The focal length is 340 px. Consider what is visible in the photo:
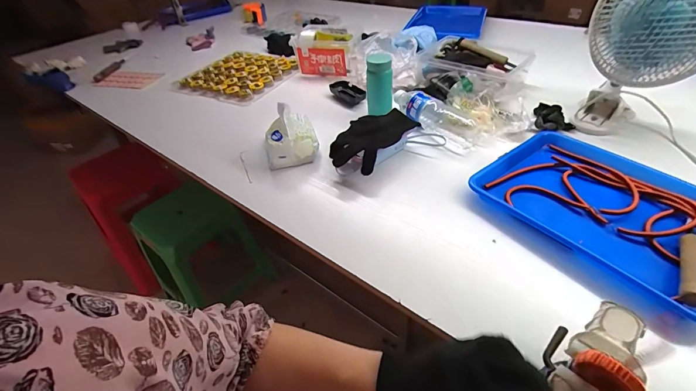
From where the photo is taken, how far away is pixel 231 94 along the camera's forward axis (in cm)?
92.3

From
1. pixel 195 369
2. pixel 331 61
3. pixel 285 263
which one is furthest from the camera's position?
pixel 285 263

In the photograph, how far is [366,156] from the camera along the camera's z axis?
2.005 feet

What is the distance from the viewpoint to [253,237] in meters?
1.13

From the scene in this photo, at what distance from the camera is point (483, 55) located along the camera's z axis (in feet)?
2.90

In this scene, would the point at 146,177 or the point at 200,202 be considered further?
the point at 146,177

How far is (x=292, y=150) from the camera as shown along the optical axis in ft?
2.17

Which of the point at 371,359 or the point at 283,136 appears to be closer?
the point at 371,359

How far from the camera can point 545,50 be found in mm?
1087

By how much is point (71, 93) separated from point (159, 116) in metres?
0.26

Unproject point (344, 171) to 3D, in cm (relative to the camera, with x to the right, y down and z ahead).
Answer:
(-0.6, -4.6, 64.0)

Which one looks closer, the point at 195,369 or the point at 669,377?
the point at 195,369

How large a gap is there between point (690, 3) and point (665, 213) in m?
0.32

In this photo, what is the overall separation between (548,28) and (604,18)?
0.60 m

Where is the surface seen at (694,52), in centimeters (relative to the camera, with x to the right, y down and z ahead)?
(56.2, -23.1, 55.0)

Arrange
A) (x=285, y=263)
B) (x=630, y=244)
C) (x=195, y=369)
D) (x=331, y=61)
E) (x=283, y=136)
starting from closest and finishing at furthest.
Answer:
(x=195, y=369) < (x=630, y=244) < (x=283, y=136) < (x=331, y=61) < (x=285, y=263)

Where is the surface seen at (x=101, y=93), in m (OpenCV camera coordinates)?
(-0.774, -0.321, 1.064)

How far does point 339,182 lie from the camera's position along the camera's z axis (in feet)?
2.09

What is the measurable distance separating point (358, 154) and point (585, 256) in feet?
1.23

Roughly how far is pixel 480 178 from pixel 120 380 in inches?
21.33

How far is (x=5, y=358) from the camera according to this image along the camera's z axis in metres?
0.14

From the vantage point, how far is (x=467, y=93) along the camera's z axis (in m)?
0.70

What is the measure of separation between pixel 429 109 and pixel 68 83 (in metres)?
1.07
